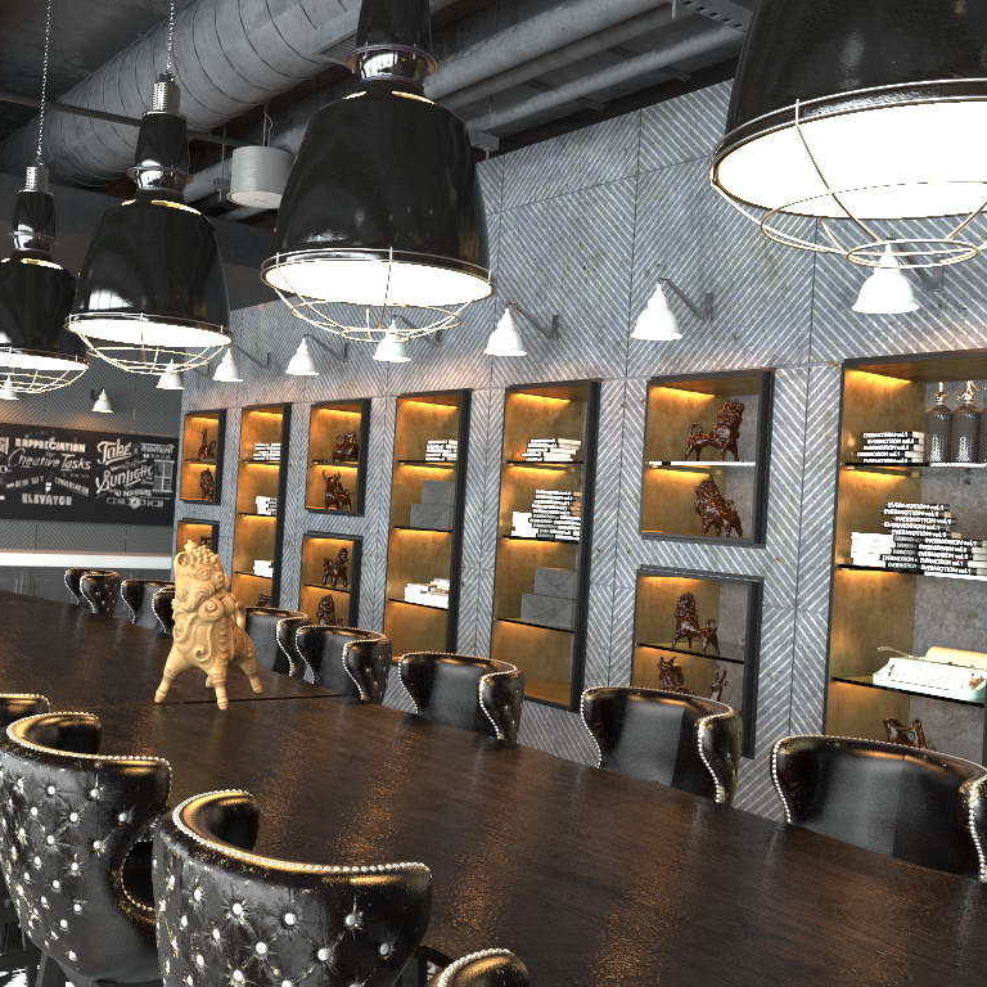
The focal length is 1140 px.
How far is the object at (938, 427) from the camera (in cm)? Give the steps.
Edge pixels: (939, 382), (939, 463)
Physical size ≈ 33.5 cm
Size in the image = 463 - 382 = 81 px
Depth = focal length × physical size / size in the image = 1140 × 33.5 / 81 = 471.5 cm
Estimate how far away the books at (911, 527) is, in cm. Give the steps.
Edge pixels: (887, 528), (946, 525)
Physical size ≈ 25.1 cm
Size in the image = √((946 - 887)² + (528 - 525)²) = 59 px
Depth = focal length × physical size / size in the image = 1140 × 25.1 / 59 = 485.0 cm
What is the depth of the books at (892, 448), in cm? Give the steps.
Edge pixels: (862, 448), (923, 449)
Physical size ≈ 26.5 cm
Size in the image = √((923 - 862)² + (449 - 448)²) = 61 px
Depth = focal length × physical size / size in the image = 1140 × 26.5 / 61 = 495.2 cm
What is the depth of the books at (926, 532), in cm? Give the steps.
Edge pixels: (890, 529), (961, 534)
Physical size ≈ 30.6 cm
Size in the image = √((961 - 890)² + (534 - 529)²) = 71 px
Depth = focal length × physical size / size in the image = 1140 × 30.6 / 71 = 491.3 cm
